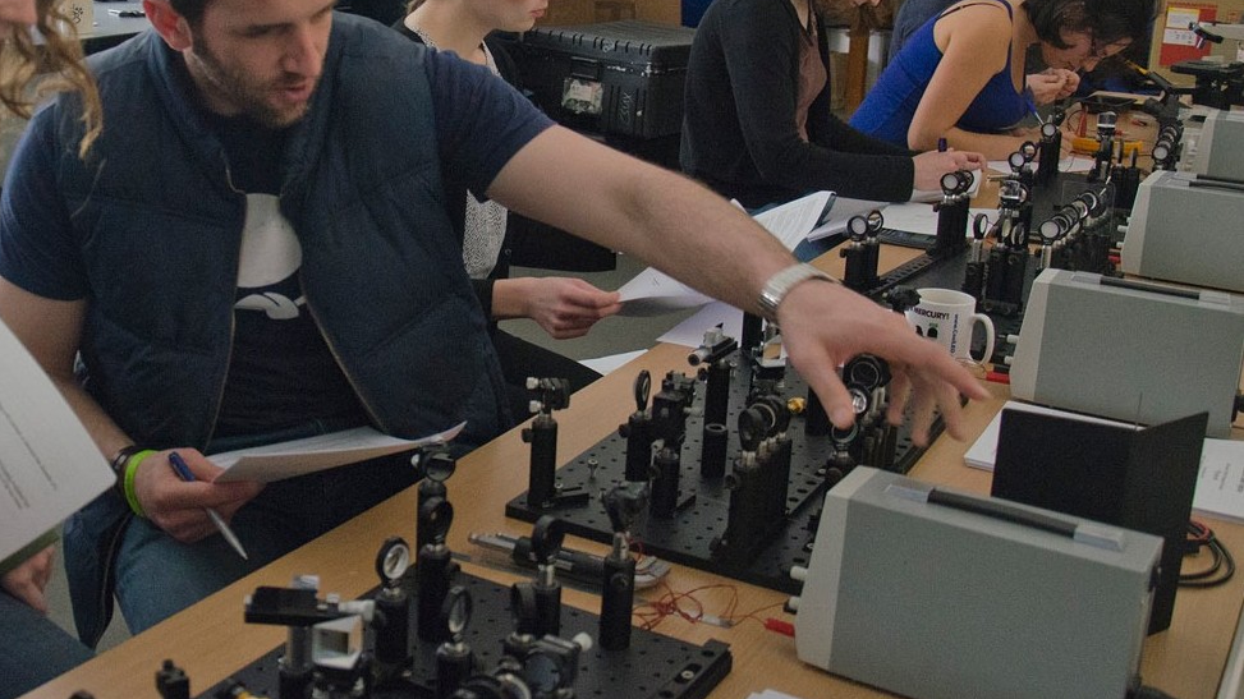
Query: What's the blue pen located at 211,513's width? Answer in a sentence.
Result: Measured across, the blue pen located at 211,513 comes to 0.01 m.
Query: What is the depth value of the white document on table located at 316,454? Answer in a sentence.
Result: Looking through the camera, the white document on table located at 316,454 is about 2.20 m away.
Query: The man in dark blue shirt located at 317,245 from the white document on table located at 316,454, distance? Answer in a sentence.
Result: As the crow flies, the man in dark blue shirt located at 317,245 to the white document on table located at 316,454 is 0.32 m.
